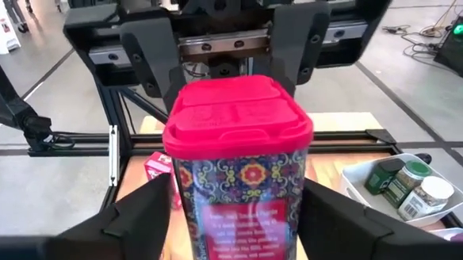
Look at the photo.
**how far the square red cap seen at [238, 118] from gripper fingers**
1.6 in.

